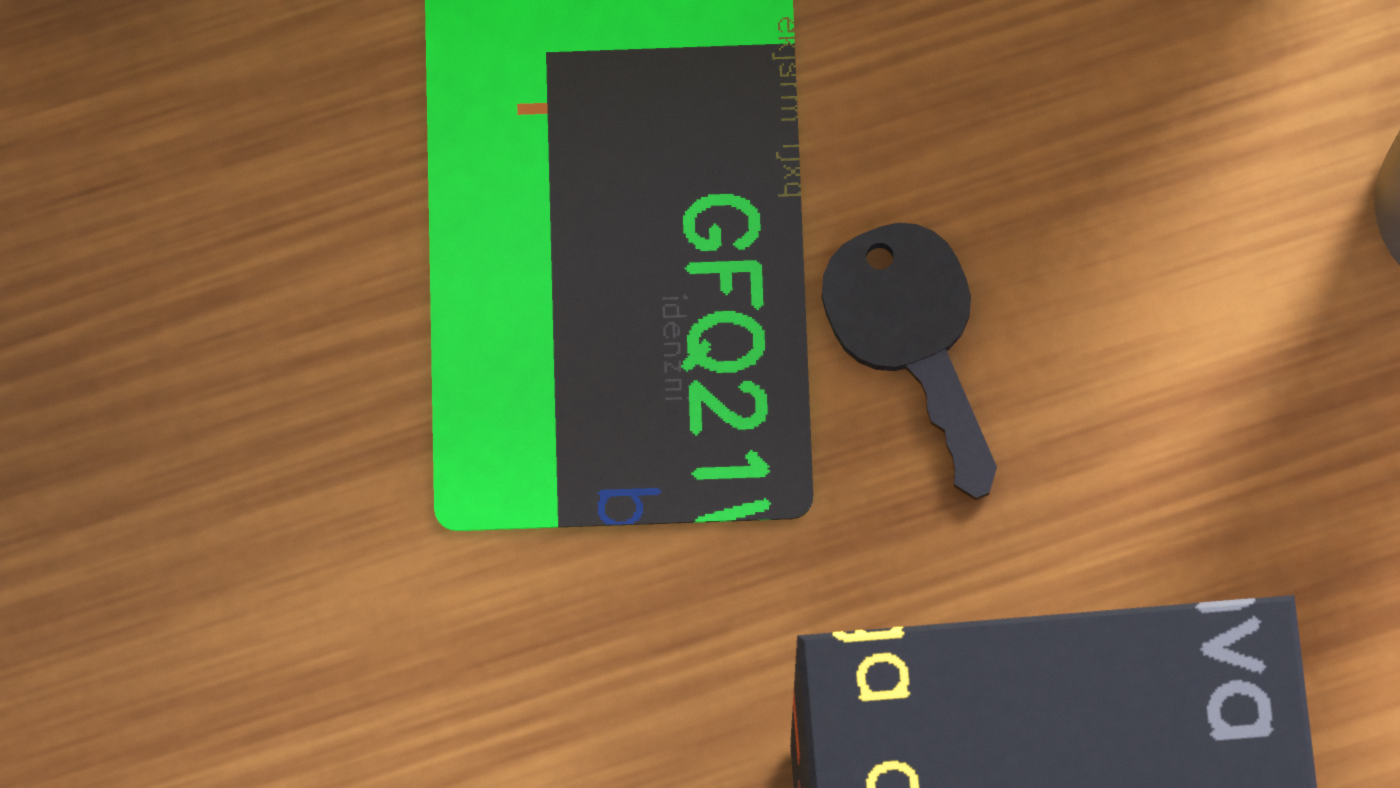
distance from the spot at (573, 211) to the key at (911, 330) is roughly 5.2cm
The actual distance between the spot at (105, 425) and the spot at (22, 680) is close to 3.8cm.
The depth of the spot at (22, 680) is 54.9cm.
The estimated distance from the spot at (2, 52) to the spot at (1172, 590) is 18.8cm.
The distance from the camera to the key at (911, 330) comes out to 55.7cm.
